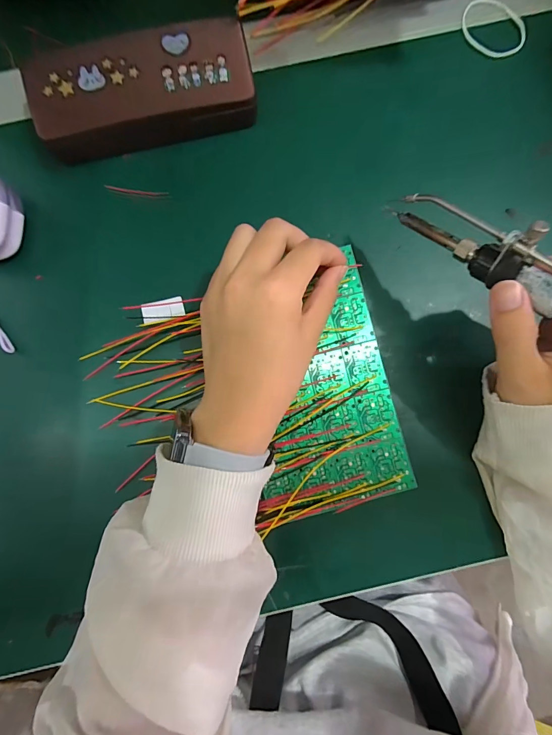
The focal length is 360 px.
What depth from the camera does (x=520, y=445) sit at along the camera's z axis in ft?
0.716

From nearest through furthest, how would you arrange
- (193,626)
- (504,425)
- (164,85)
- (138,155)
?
(193,626) → (504,425) → (164,85) → (138,155)

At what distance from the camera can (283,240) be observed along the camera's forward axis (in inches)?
8.07

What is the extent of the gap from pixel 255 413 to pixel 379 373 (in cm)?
10.1

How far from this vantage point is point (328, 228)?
0.277 m

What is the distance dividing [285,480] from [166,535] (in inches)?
3.26

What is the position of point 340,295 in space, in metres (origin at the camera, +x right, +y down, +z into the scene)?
(0.045, -0.051, 0.253)

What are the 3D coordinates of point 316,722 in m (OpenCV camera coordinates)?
(0.027, 0.241, 0.243)

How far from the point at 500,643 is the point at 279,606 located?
0.240m

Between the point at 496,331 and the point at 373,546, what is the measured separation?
17.3 cm

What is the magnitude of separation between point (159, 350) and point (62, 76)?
0.192 metres

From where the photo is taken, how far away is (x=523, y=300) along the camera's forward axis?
181 millimetres

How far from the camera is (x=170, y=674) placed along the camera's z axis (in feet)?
0.615

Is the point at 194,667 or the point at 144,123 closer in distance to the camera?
the point at 194,667

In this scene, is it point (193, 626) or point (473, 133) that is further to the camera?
point (473, 133)

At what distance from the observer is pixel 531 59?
27.7 cm

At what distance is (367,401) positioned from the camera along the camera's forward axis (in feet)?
0.820

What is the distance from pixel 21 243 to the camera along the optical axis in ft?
0.875

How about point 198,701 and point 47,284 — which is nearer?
point 198,701

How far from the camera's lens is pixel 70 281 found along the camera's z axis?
27.0 centimetres

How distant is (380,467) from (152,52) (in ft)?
1.053

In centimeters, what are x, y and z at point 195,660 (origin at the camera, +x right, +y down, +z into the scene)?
(-4.4, 16.0, 19.5)

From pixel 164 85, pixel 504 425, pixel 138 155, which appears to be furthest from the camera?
pixel 138 155
